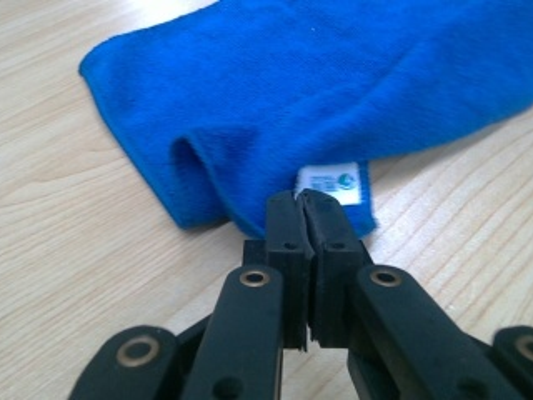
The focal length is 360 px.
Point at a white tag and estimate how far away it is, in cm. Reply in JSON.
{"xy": [333, 179], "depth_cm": 16.1}
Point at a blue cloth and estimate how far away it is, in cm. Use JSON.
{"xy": [250, 90], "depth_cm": 20.4}
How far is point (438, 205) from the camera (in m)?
0.157
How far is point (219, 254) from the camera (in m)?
0.150
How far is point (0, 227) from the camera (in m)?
0.164
